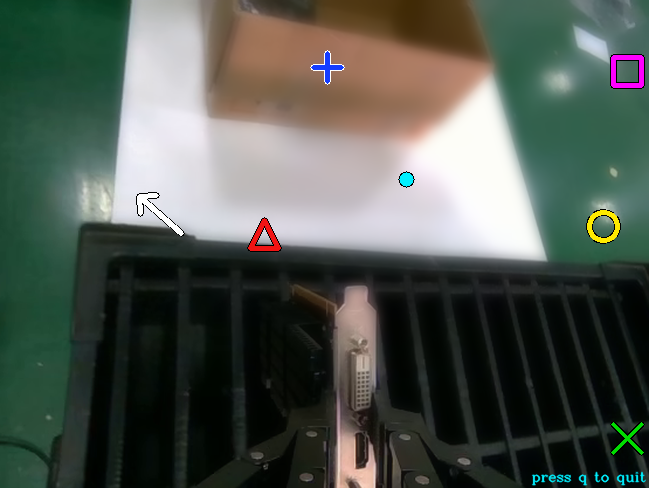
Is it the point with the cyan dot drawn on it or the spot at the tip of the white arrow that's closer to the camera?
The spot at the tip of the white arrow.
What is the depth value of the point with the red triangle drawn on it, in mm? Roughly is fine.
516 millimetres.
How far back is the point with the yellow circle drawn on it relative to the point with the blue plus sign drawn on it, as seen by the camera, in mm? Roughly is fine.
1455 millimetres.
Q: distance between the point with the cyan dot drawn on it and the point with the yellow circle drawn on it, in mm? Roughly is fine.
1704 millimetres.
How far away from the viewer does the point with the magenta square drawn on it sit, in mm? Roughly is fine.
2573 millimetres.
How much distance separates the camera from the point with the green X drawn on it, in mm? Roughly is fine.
453 millimetres.
